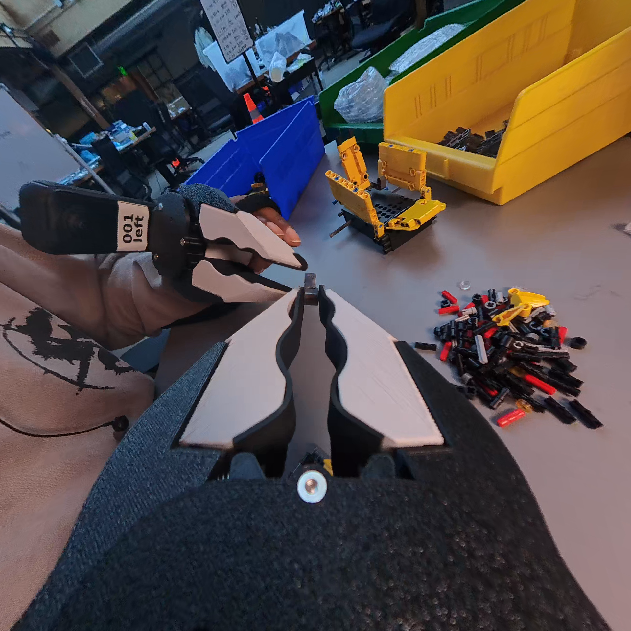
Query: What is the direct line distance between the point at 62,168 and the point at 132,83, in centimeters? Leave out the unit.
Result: 424.0
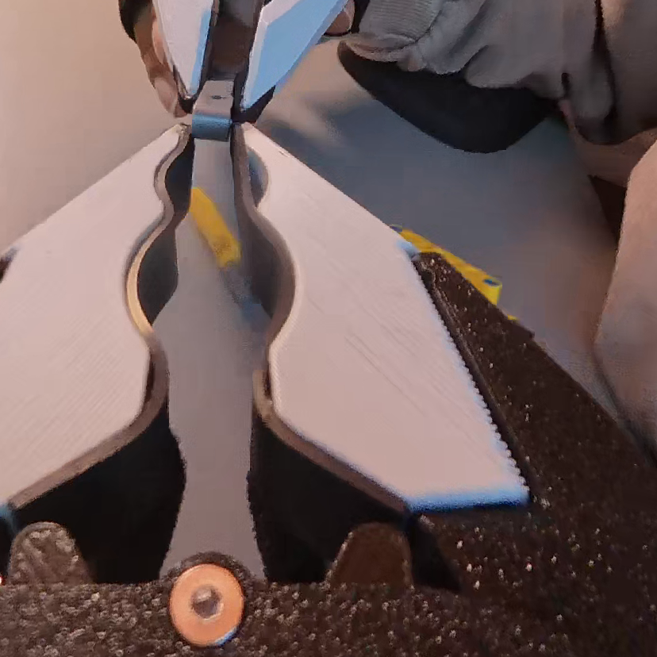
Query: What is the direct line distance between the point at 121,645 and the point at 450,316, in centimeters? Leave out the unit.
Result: 5.6
